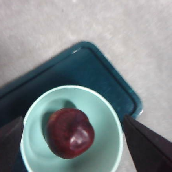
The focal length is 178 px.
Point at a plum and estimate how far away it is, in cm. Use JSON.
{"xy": [70, 132], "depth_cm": 21.1}
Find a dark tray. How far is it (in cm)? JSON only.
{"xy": [94, 70], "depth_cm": 31.1}
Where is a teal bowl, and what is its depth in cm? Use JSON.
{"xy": [110, 141], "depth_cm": 23.2}
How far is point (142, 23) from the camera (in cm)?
38.7
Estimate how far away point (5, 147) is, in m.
0.096
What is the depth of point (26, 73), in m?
0.278
